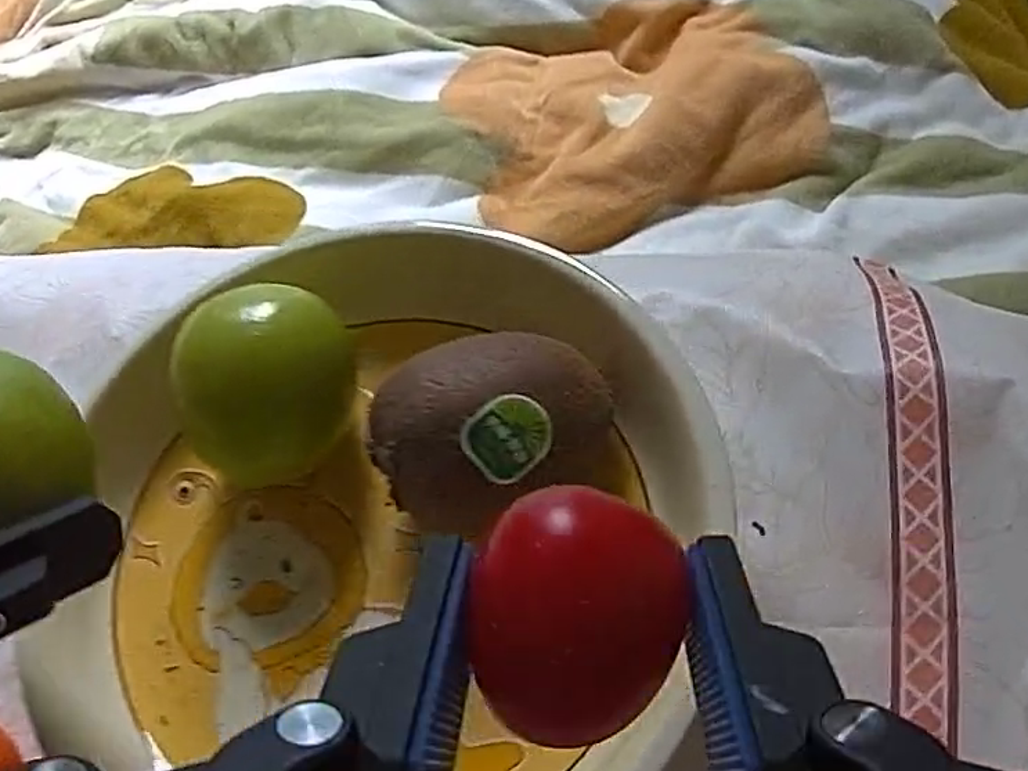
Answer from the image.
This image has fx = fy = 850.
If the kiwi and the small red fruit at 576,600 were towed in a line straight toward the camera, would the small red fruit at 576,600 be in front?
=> Yes
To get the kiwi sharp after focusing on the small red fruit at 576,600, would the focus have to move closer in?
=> No
